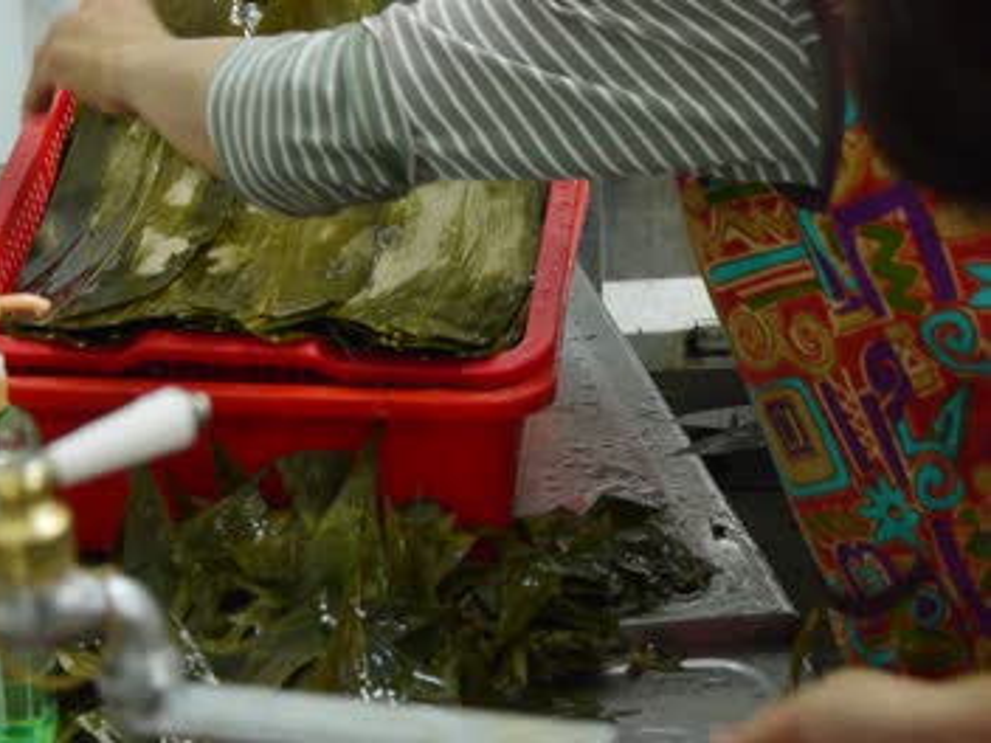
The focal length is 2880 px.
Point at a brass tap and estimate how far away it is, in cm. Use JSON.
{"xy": [26, 524], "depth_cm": 113.7}
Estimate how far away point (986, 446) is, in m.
1.534
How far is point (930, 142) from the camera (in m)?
1.178
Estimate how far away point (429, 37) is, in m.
1.507
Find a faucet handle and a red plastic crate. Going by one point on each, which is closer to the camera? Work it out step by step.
Faucet handle: at (130, 434), depth ≈ 117.3 cm
Red plastic crate: at (240, 353), depth ≈ 167.3 cm
Compare the depths: 117.3 < 167.3
Closer to the camera: faucet handle
